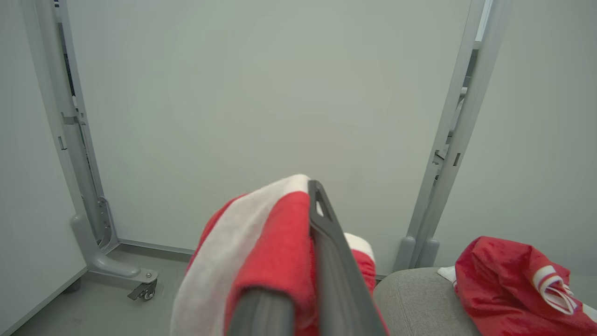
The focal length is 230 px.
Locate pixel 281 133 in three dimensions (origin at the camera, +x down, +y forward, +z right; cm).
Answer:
(-9.2, 60.7, -4.4)

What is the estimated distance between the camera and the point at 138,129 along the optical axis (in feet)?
2.10

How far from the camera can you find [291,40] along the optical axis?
0.53 meters

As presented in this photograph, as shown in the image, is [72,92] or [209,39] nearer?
[209,39]

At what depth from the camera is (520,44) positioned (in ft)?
1.59

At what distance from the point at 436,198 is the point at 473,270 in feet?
1.18

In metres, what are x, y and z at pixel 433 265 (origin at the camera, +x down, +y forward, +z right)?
(0.300, 0.694, 0.418)

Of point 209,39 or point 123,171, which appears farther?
point 123,171

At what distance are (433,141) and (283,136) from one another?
38.7 centimetres

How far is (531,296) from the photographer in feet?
0.79

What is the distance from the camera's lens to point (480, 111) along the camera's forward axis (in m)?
0.54

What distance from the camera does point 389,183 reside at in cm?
62.5

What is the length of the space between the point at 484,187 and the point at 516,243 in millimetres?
421

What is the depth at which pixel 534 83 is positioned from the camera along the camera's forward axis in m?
0.50

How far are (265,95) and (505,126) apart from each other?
60.1cm

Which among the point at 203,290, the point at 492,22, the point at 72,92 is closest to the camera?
the point at 203,290

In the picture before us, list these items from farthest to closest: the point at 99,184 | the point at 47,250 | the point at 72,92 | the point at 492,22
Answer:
the point at 99,184 → the point at 72,92 → the point at 47,250 → the point at 492,22

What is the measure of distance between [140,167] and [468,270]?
0.82 metres

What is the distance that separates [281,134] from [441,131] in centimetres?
40.7

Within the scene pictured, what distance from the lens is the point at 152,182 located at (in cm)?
69.4

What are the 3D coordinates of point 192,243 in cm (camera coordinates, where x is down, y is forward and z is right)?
(25.5, 76.1, -35.4)

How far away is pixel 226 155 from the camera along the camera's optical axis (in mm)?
642
